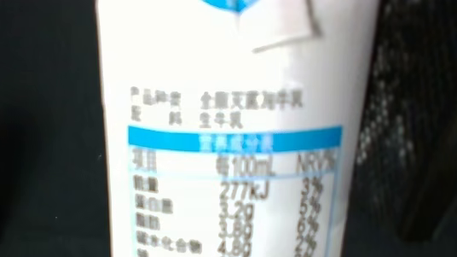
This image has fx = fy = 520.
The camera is 38.0 cm above the table.
